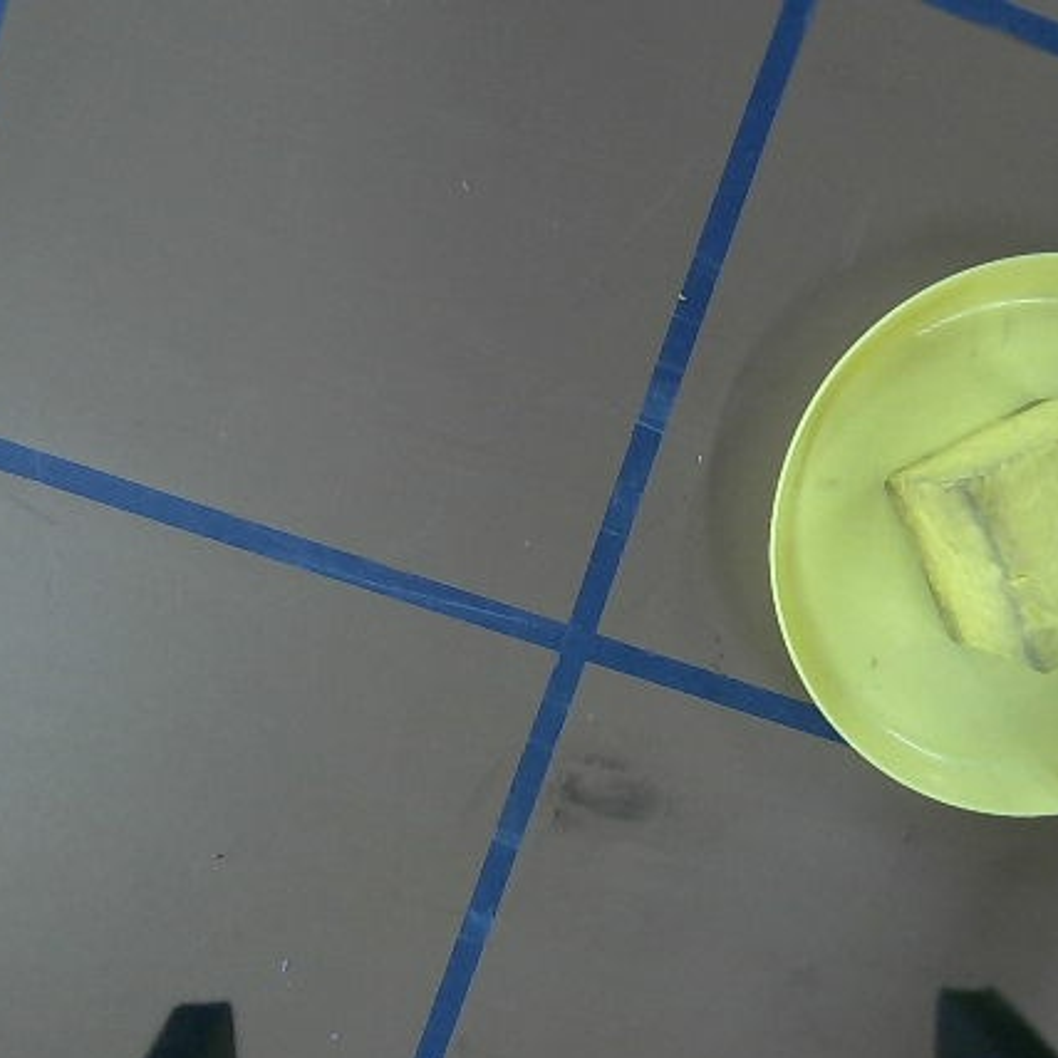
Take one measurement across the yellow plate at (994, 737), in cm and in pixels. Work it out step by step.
Physical size ≈ 18.3 cm
Edges: (1024, 258), (1024, 813)
Apparent size = 813 - 258 = 555 px
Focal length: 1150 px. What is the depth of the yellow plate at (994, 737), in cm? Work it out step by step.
Depth = focal length × physical size / apparent size = 1150 × 18.3 / 555 = 37.9 cm
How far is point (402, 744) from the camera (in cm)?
39.3
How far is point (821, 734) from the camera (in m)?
0.399
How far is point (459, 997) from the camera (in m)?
0.405
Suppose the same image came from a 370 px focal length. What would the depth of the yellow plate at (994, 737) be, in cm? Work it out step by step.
Depth = focal length × physical size / apparent size = 370 × 18.3 / 555 = 12.2 cm
